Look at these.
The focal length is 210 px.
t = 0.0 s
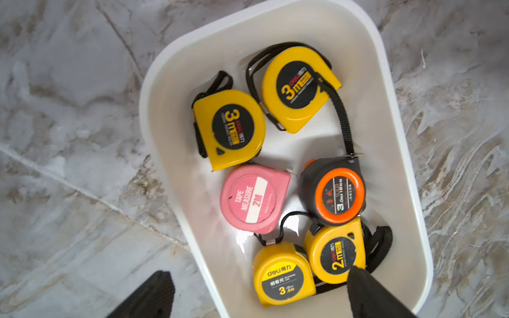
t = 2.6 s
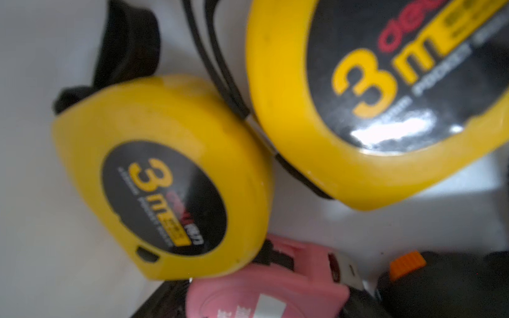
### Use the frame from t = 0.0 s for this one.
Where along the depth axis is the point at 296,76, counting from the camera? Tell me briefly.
The depth of the point at 296,76 is 0.167 m.

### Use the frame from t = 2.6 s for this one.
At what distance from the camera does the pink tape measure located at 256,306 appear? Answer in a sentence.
Seen from the camera, the pink tape measure located at 256,306 lies at a depth of 0.071 m.

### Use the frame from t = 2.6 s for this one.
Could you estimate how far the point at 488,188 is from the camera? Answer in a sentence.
The estimated depth of the point at 488,188 from the camera is 0.063 m.

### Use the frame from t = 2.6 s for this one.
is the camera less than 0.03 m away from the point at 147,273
no

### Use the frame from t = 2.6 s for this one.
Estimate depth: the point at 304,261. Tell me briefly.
The point at 304,261 is at a depth of 0.073 m.

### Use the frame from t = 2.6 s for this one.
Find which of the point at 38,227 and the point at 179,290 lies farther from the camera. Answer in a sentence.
Comparing how far the point at 38,227 and the point at 179,290 are from the camera, the farther is the point at 38,227.

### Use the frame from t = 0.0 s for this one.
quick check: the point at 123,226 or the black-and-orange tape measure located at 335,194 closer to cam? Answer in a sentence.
Of the point at 123,226 and the black-and-orange tape measure located at 335,194, nearest the camera position is the black-and-orange tape measure located at 335,194.

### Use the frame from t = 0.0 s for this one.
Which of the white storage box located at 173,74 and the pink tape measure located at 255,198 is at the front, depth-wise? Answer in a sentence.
Comparing how far the white storage box located at 173,74 and the pink tape measure located at 255,198 are from the camera, the nearer is the white storage box.

